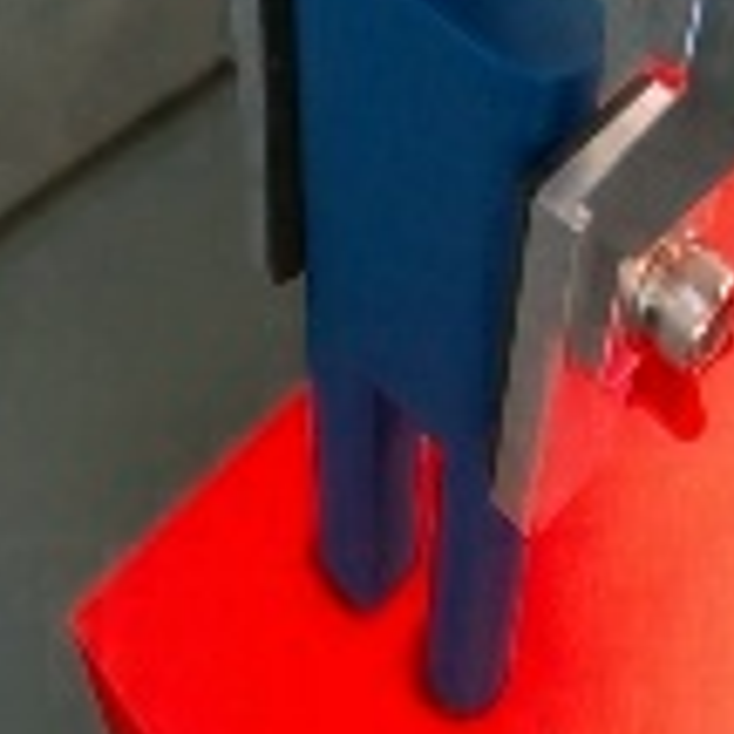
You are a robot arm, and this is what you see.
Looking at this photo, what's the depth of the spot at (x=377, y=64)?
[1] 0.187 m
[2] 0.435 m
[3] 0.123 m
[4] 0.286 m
3
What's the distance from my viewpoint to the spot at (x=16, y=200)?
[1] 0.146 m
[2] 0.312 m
2
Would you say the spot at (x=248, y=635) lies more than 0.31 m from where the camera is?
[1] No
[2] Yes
1
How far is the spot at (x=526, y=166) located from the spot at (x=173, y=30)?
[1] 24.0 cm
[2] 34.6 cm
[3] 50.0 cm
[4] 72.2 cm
1
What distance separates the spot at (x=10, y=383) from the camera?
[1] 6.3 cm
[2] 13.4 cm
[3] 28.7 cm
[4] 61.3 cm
3
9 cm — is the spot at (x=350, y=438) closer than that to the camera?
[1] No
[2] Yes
1
